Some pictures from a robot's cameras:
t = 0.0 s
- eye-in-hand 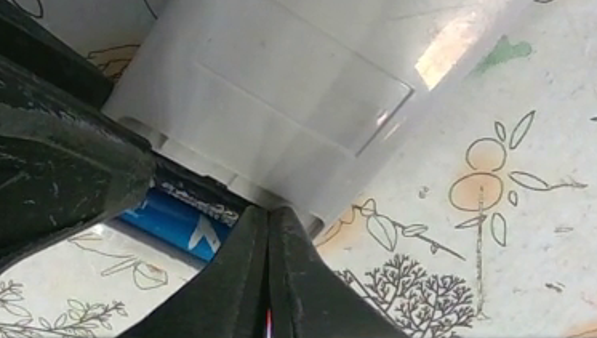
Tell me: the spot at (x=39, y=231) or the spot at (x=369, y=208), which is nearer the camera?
The spot at (x=39, y=231), by the look of it.
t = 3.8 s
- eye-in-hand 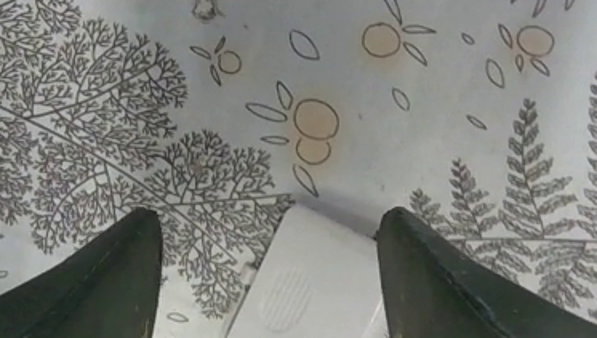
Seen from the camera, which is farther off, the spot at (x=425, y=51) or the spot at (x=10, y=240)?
I think the spot at (x=10, y=240).
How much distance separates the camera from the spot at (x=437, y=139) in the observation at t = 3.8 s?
It's 164mm away.
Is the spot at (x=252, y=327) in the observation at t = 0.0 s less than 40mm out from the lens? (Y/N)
N
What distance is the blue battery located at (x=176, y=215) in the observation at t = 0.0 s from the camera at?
147mm, roughly.
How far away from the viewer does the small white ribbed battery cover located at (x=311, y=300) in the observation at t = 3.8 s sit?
It's roughly 175mm from the lens.
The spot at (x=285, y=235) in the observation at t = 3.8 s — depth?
That's 172mm.
